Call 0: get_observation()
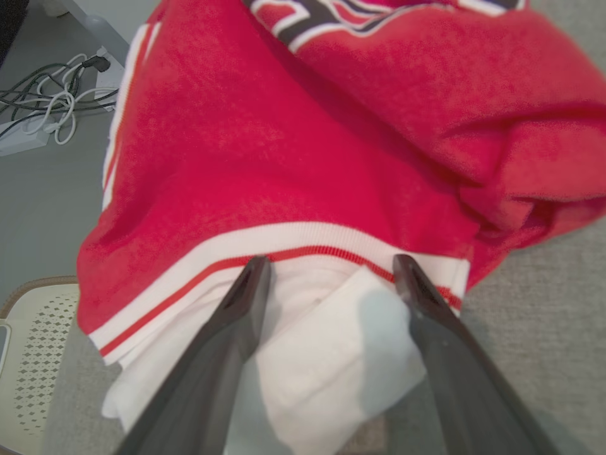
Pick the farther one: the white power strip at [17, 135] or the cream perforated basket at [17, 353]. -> The farther one is the white power strip.
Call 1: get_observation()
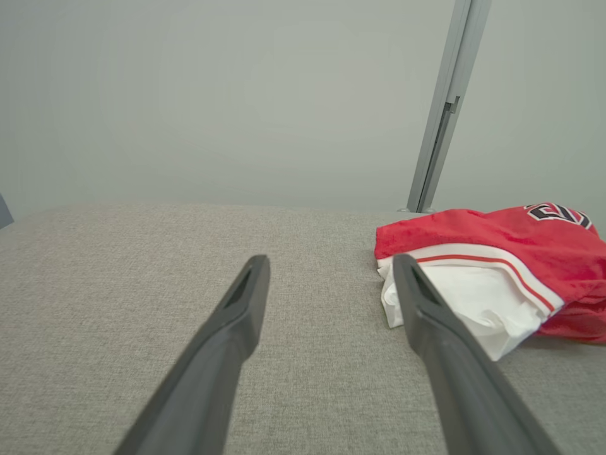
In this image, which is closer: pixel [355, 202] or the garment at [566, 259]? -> The garment at [566, 259] is nearer the lens.
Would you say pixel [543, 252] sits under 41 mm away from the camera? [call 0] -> no
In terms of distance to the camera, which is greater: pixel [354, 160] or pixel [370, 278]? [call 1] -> Pixel [354, 160], by depth.
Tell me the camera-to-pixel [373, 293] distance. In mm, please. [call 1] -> 272 mm, roughly.
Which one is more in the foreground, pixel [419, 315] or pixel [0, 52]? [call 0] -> It's pixel [419, 315].
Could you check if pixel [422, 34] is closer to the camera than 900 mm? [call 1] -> yes
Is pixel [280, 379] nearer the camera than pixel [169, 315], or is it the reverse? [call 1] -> Pixel [280, 379] is nearer.
